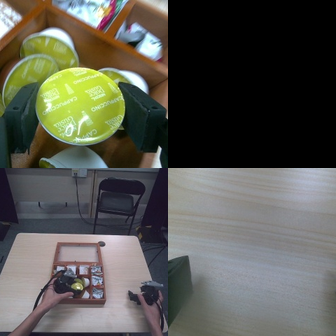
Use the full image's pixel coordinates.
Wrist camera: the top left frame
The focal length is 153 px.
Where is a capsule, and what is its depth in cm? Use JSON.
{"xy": [121, 78], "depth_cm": 11.5}
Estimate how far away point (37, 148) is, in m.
0.132
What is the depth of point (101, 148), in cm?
13.8
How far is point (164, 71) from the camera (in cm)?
12.0
